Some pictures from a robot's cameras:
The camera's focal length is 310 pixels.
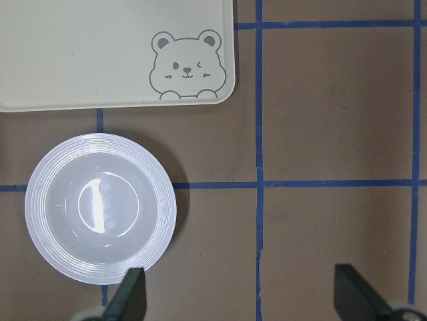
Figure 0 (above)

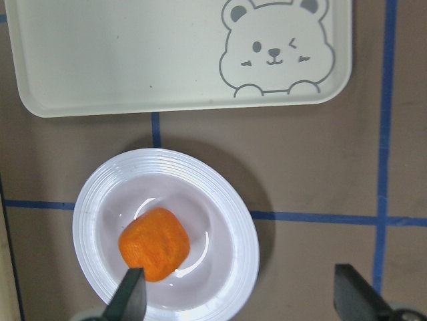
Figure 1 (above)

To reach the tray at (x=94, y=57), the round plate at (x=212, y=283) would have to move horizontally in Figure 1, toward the left.
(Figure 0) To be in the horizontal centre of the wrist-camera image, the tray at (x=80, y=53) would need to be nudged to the right.
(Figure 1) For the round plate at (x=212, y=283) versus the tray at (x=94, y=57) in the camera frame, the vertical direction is down.
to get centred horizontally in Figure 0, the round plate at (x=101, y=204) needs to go right.
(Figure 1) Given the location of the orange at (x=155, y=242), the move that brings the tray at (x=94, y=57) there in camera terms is 0.077 metres to the right, 0.203 metres down and 0.037 metres back.
